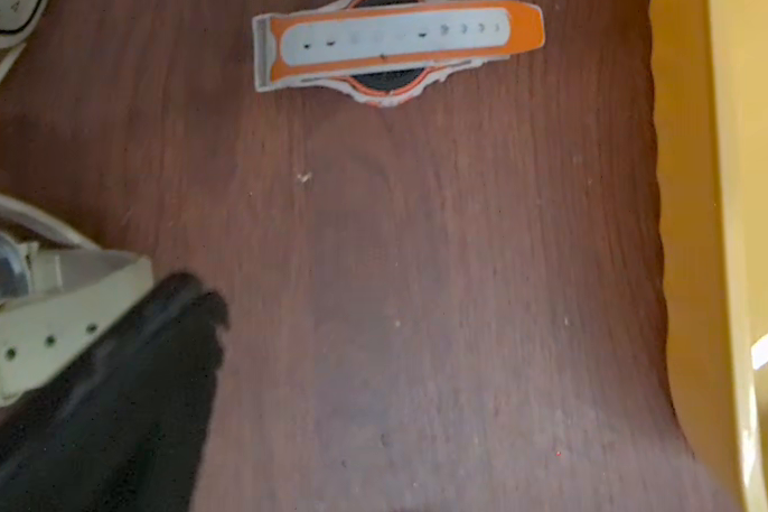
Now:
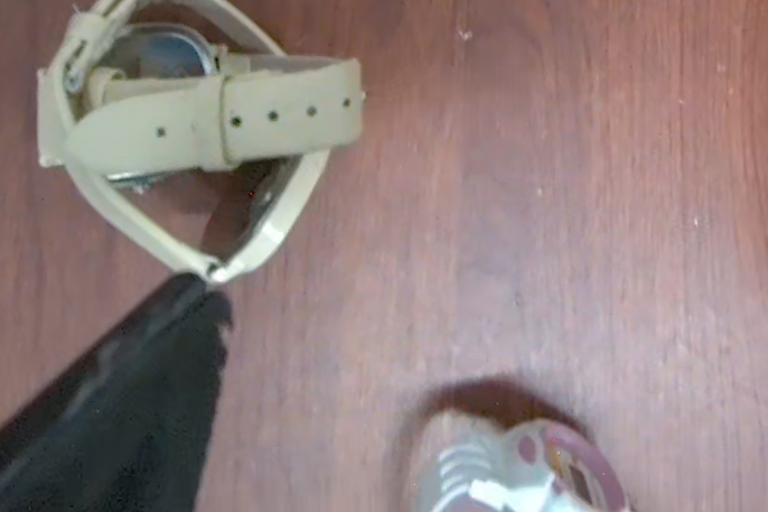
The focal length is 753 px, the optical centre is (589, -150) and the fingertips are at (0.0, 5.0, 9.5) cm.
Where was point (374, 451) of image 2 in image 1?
out of view
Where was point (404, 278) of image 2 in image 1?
[260, 442]
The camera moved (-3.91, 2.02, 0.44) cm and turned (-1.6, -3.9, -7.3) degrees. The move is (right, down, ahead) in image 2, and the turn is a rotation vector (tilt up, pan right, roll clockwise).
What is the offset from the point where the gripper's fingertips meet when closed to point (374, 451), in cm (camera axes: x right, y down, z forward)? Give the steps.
Match in image 1: out of view, so can't triangulate
Estimated depth: about 18.7 cm
Right of the camera: about -5.3 cm
Down from the camera: about 14.0 cm
Offset = (right, down, depth) - fingertips = (-5.3, 14.0, 18.7) - (0.0, 5.0, 9.5) = (-5.3, 9.0, 9.2) cm
Between the fingers? no
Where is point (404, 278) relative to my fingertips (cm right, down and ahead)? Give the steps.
Match in image 1: (260, 442)
Lens distortion: small
With the camera's turn undone = (260, 442) rotated by (1.6, 3.9, 7.3) degrees = (258, 351)
Disparity in x = 258 - 404 = -146 px
Pixels from centre = 258 - 589 = -331 px
Depth = (focal length * move right - pixels from centre * move ahead) / disparity = (753 * (-3.91) - (-331) * 0.44) / (-146) = (-2944.23 - (-145.64)) / (-146) = -2798.59 / (-146) = 19.2 cm
Right of the camera: about -4.7 cm
Down from the camera: about 10.3 cm
Offset = (right, down, depth) - fingertips = (-4.7, 10.3, 19.2) - (0.0, 5.0, 9.5) = (-4.7, 5.3, 9.7) cm
Between the fingers? no
